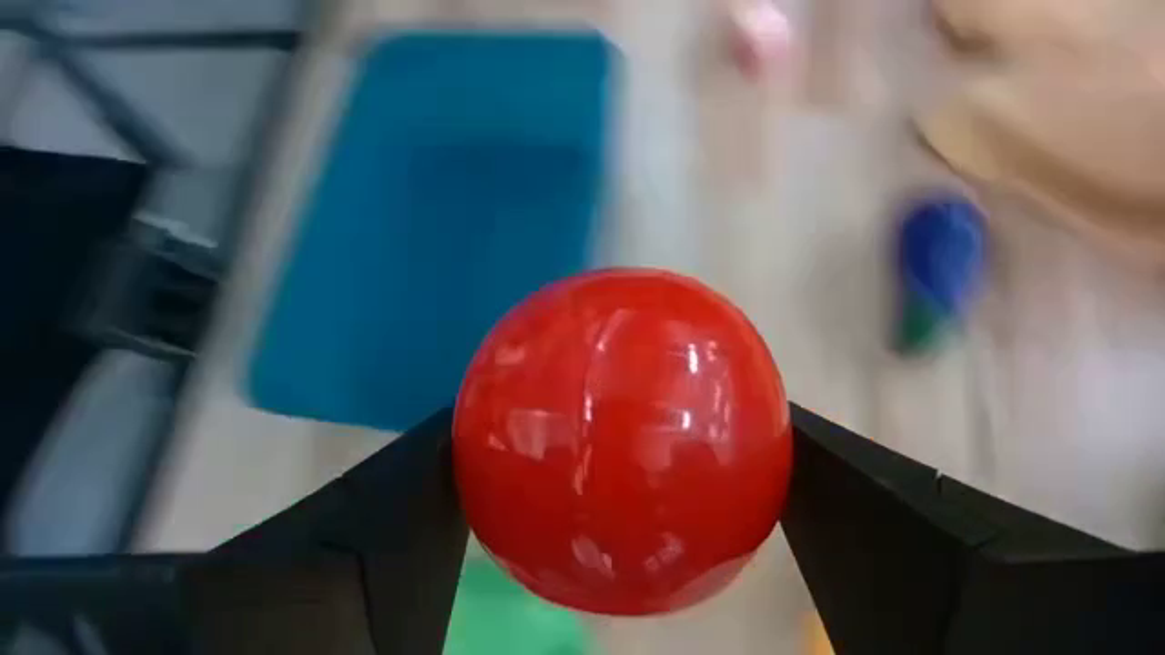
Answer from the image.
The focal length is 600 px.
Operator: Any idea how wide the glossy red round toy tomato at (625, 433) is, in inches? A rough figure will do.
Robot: 2
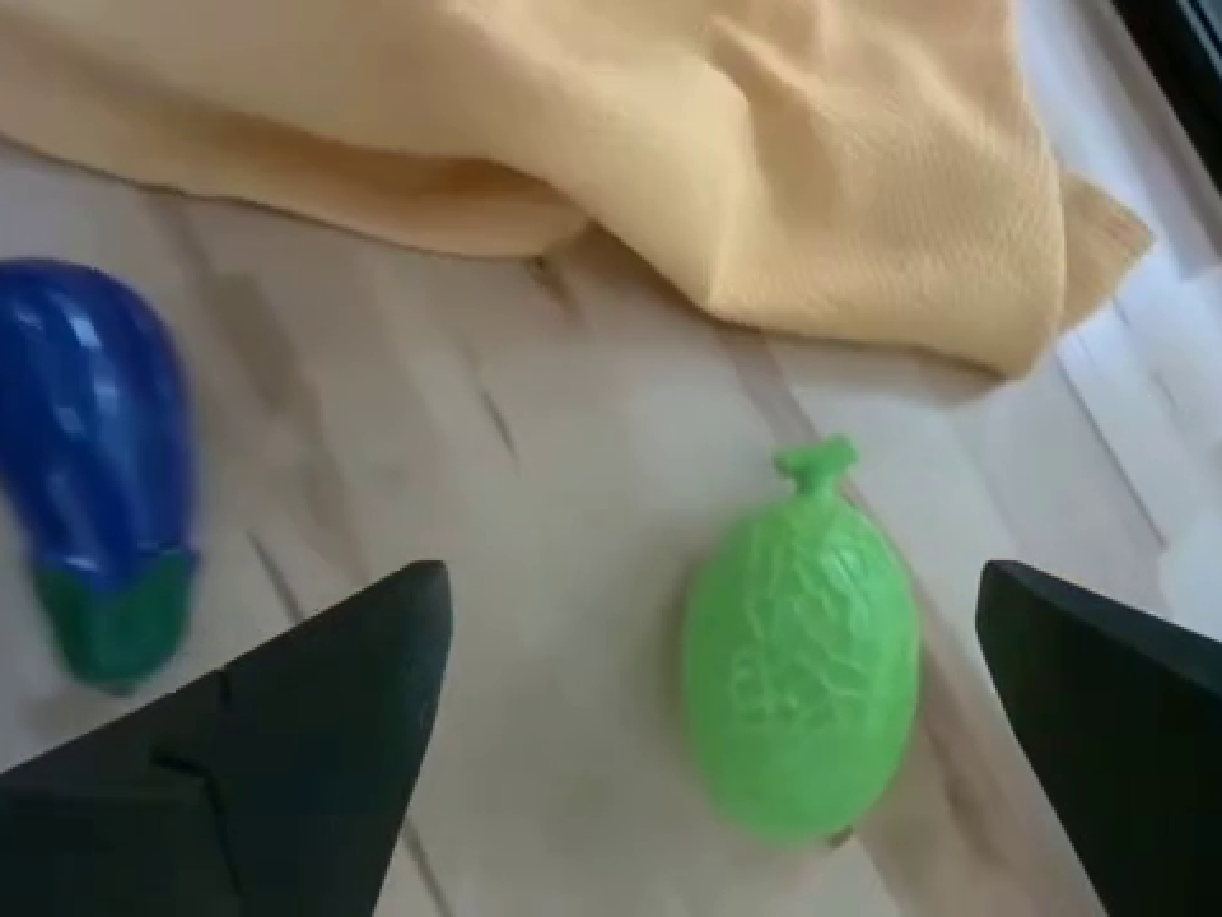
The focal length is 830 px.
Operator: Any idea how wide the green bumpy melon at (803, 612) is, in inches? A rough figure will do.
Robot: 2
